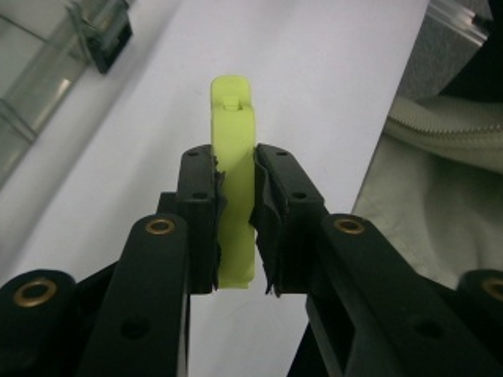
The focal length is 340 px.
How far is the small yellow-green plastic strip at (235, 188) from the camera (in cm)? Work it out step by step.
Actual size: about 6.0 cm
Edges: (231, 75), (239, 286)
Size in the image = sqrt((239 - 231)^2 + (286 - 75)^2) = 211 px
Distance from the camera = focal length * actual size / size in the image = 340 * 6.0 / 211 = 9.7 cm
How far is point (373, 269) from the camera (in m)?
0.06
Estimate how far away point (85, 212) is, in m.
0.16
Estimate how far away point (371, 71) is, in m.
0.20
